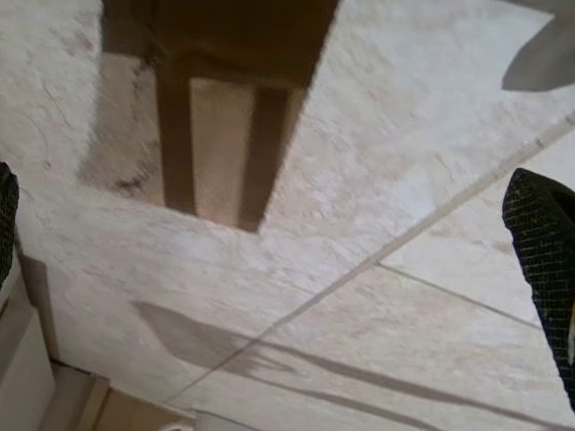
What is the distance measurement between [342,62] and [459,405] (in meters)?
0.244

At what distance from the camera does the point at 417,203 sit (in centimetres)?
17.5

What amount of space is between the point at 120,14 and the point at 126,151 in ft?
0.206

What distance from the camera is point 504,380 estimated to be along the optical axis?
0.280 metres

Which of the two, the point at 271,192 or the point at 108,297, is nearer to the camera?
the point at 271,192

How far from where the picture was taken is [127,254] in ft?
0.925

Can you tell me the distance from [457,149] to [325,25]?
0.141ft

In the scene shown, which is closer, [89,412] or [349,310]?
[349,310]

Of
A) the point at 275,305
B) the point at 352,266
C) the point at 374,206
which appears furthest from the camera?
the point at 275,305

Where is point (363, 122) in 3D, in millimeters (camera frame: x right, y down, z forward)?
(17, -21, 151)

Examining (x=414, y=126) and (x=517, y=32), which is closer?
(x=517, y=32)

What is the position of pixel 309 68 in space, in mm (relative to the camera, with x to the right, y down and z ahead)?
(4, -31, 140)

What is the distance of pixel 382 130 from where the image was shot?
0.497 ft

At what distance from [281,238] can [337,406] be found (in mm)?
232

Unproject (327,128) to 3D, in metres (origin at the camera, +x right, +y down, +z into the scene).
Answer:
(0.009, -0.021, 0.157)

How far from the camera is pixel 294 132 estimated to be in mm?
163

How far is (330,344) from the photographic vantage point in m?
0.309

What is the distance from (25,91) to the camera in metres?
0.178

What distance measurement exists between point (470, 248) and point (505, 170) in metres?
0.041

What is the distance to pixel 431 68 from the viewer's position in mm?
130

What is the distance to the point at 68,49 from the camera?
0.156m

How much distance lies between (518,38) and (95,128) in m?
0.119

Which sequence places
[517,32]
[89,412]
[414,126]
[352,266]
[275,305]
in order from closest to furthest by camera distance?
[517,32] < [414,126] < [352,266] < [275,305] < [89,412]
